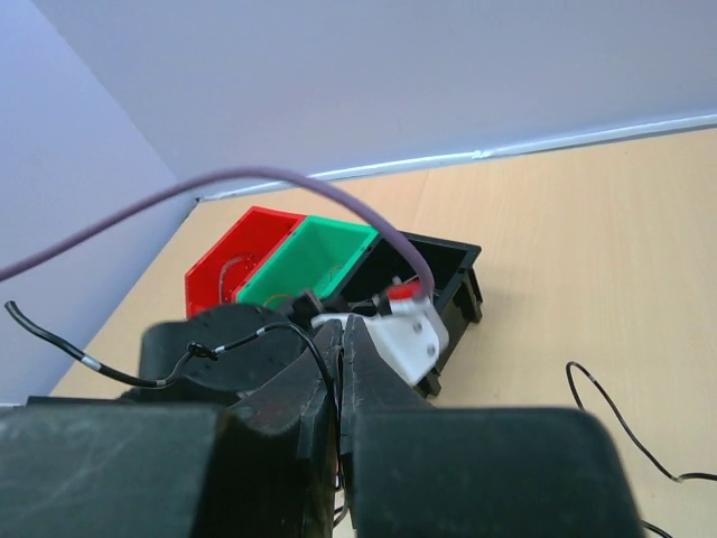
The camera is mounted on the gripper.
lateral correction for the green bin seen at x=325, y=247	left
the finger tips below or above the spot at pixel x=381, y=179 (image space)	below
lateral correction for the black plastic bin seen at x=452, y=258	right
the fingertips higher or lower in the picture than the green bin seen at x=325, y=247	lower
